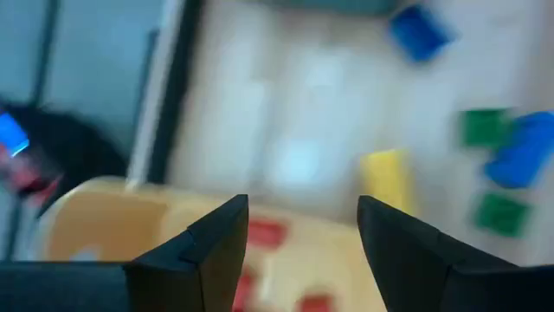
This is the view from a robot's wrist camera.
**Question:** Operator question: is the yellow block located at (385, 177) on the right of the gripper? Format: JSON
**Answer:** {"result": true}

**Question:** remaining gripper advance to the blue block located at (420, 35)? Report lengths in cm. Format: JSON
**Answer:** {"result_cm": 17.6}

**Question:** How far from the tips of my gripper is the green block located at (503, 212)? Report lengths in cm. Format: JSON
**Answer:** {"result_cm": 21.6}

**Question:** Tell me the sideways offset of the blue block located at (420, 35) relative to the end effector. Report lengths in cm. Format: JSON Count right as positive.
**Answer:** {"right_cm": 11.5}

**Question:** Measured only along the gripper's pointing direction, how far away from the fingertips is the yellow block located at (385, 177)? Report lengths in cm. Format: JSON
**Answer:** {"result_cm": 13.1}

